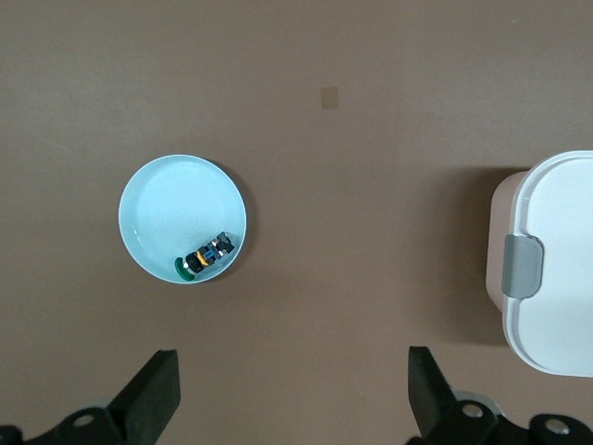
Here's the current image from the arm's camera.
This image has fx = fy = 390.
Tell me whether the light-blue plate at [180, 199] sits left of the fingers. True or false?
true
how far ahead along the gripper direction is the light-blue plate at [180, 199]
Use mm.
400 millimeters
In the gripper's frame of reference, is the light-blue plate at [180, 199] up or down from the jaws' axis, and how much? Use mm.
up 40 millimeters
